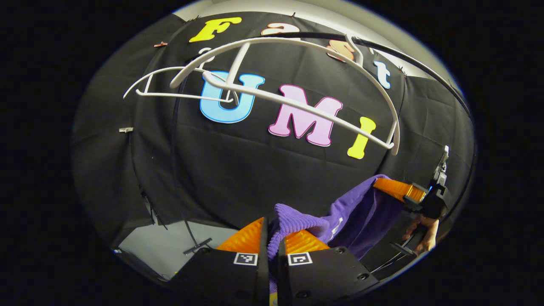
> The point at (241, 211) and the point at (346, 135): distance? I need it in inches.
Best guess: 33.3 inches.
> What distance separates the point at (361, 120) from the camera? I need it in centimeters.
Somewhere near 65.2 centimeters.
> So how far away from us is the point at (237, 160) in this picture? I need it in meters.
Depth: 0.700 meters.
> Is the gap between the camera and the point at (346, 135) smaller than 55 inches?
Yes.
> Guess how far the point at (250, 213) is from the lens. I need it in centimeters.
I'd say 83.0 centimeters.
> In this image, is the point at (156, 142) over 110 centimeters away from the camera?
No.
